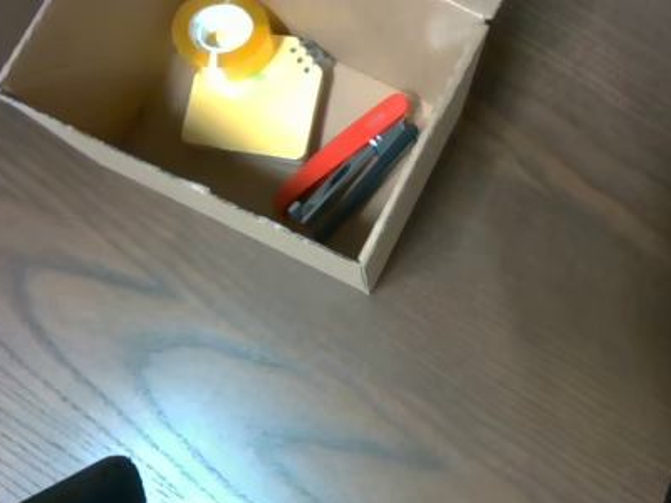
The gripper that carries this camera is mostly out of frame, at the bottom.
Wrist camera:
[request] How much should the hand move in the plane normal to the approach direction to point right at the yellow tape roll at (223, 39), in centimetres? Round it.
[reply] Left: 11 cm, then up: 8 cm.
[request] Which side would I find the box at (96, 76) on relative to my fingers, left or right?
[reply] Left.
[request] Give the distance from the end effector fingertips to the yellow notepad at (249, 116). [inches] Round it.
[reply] 12 in.
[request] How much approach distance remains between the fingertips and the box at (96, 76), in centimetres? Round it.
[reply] 25 cm.
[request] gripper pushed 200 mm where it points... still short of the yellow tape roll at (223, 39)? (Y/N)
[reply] Y.
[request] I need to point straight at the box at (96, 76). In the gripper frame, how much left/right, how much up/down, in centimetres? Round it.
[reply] Left: 17 cm, then up: 6 cm.
